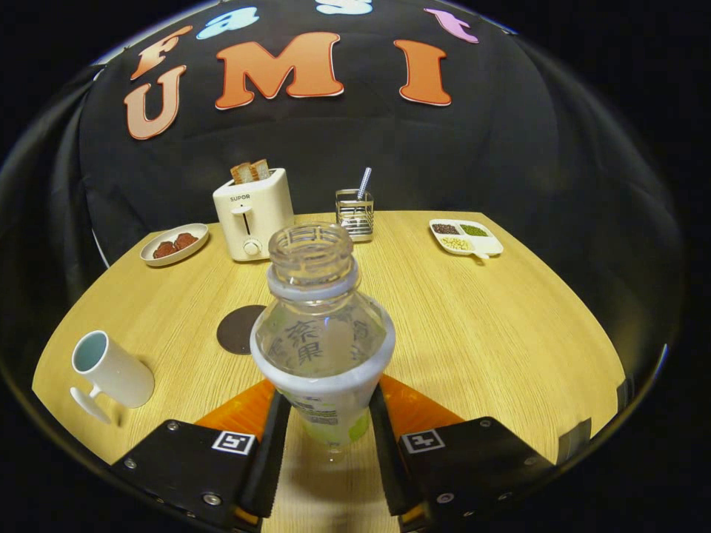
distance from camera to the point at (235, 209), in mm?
~357 mm.
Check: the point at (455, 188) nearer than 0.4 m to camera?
No.
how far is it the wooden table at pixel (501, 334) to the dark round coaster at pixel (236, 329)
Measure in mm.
~350 mm.
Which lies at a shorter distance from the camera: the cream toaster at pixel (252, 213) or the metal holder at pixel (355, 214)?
The cream toaster.
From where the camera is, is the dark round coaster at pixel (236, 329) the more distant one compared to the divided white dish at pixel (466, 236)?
No.
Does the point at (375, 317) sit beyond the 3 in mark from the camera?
Yes.
